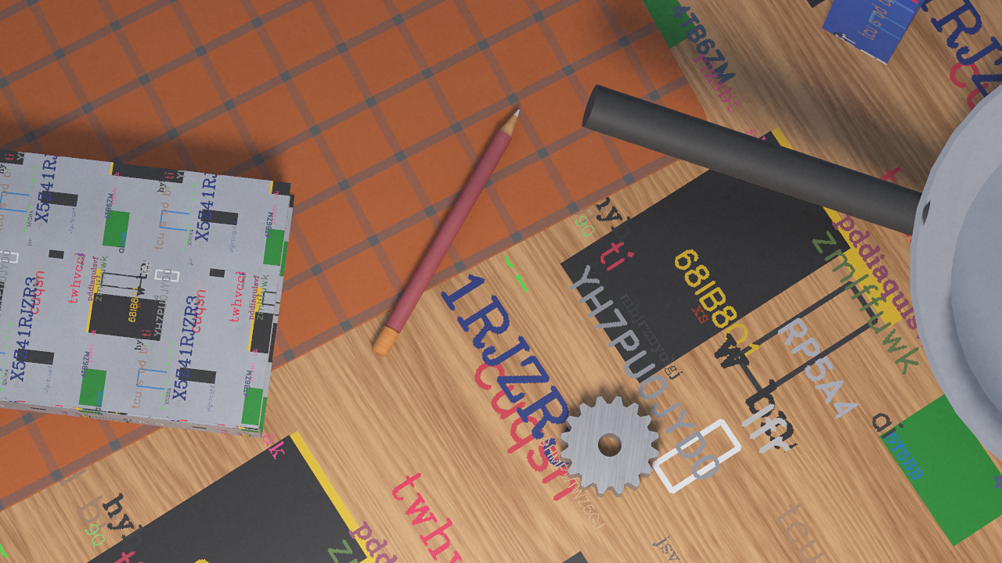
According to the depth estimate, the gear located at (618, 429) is 4.4 ft from the camera.
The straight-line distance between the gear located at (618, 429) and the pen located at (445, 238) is 0.4 ft.
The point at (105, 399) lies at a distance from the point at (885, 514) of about 1.3 ft.
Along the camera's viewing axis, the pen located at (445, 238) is 4.5 ft out.
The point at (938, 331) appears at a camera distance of 4.4 ft.
